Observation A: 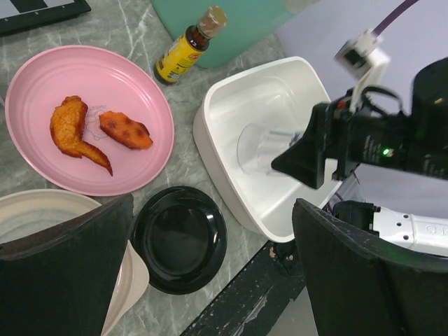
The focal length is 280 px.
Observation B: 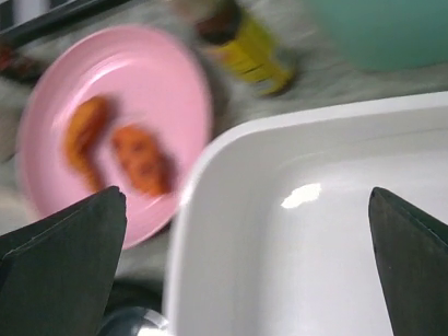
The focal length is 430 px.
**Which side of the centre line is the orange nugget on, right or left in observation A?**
left

